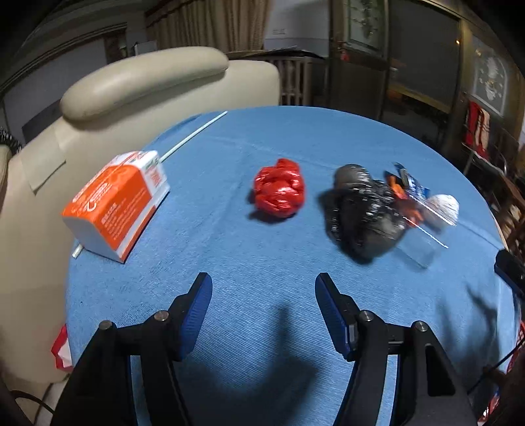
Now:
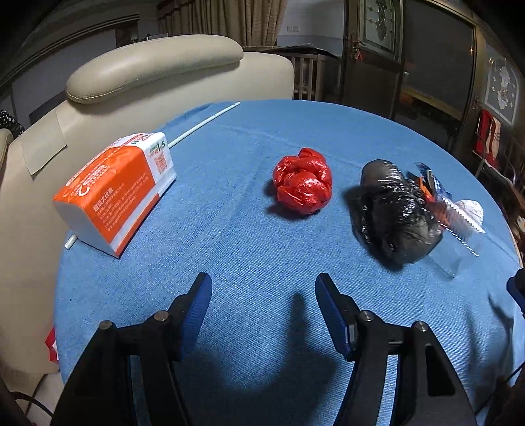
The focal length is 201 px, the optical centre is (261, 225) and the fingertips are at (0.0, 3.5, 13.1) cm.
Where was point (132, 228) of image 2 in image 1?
[134, 237]
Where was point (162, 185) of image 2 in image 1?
[157, 198]
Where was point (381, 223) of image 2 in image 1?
[349, 222]
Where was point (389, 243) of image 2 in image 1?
[356, 239]
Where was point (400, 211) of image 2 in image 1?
[365, 211]
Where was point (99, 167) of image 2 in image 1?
[103, 185]
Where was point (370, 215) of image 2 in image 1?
[339, 215]
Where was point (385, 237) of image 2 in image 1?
[352, 234]
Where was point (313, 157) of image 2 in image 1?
[288, 167]
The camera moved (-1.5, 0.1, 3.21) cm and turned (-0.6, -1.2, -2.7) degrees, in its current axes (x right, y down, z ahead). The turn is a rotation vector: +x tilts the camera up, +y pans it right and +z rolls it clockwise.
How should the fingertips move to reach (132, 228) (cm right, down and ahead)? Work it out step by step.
Same point in image 1: (134, 237)
Lens distortion: too large to triangulate
Depth ≈ 18.3 cm
Right of the camera ≈ -13.8 cm
Down from the camera ≈ 0.4 cm
From the fingertips = (right, down, depth) - fingertips = (-13.8, 0.4, 18.3) - (0.0, 3.5, 13.1) = (-13.8, -3.1, 5.2) cm
Between the fingers? no
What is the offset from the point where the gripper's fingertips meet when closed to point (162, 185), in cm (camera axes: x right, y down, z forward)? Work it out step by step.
Same point in image 1: (157, 198)
Lens distortion: too large to triangulate
Depth ≈ 22.2 cm
Right of the camera ≈ -12.2 cm
Down from the camera ≈ -4.8 cm
From the fingertips = (right, down, depth) - fingertips = (-12.2, -4.8, 22.2) - (0.0, 3.5, 13.1) = (-12.2, -8.3, 9.1) cm
Between the fingers? no
